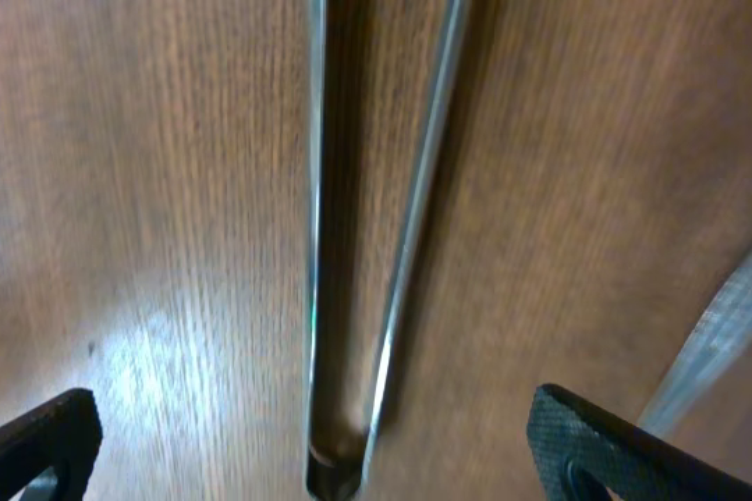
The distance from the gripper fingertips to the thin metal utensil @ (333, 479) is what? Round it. About 10 cm.
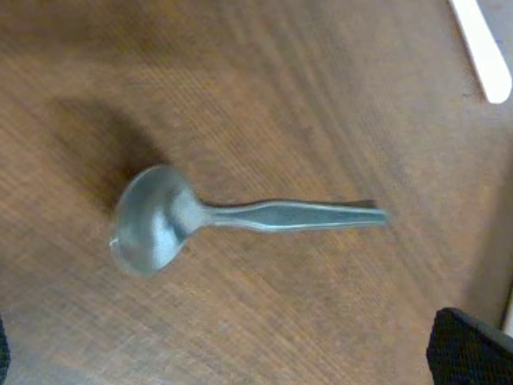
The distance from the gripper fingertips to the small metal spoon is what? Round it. About 3 cm.
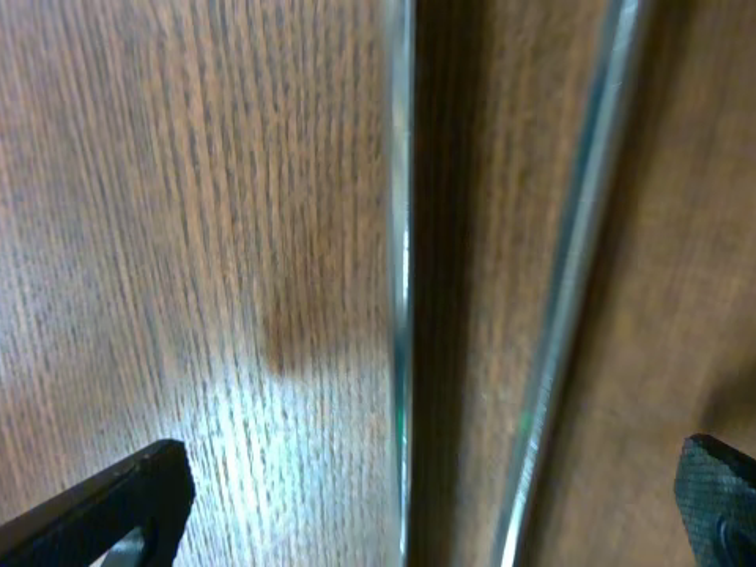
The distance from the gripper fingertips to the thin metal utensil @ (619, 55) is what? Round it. About 8 cm.
